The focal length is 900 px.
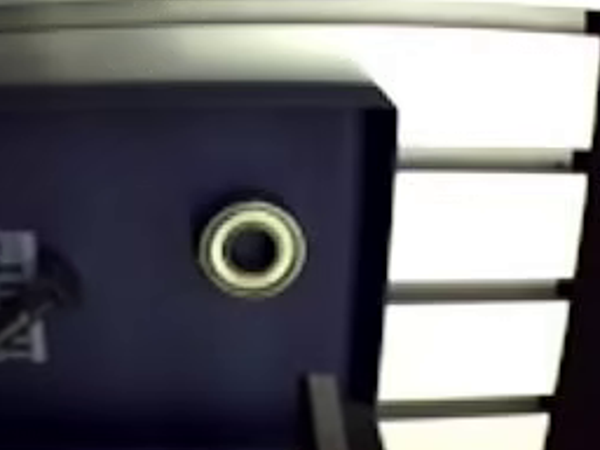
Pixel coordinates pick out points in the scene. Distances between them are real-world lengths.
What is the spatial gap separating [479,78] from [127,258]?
0.13 m

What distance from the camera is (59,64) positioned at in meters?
0.28

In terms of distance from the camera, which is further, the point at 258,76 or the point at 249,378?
the point at 249,378

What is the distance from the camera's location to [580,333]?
1407mm

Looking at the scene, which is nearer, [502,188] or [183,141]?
[183,141]

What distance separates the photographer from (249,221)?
11.40 inches

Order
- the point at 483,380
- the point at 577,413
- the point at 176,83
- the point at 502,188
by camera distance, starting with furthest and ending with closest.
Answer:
the point at 577,413, the point at 483,380, the point at 502,188, the point at 176,83

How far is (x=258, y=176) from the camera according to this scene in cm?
29.7

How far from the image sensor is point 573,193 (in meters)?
0.31

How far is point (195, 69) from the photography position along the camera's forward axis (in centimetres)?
28.8

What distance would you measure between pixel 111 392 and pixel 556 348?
6.68 inches

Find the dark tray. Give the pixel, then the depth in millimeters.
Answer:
(137, 158), 291 millimeters

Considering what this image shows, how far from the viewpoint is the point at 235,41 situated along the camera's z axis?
0.937 ft

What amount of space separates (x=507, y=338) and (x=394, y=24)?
0.12 meters

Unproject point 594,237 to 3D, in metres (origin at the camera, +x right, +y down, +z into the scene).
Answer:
(0.458, 0.015, 1.349)

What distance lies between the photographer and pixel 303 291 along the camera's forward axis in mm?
312

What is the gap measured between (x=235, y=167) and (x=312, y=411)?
15.7 cm

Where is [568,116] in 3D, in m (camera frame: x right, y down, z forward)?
(0.094, -0.039, 0.303)
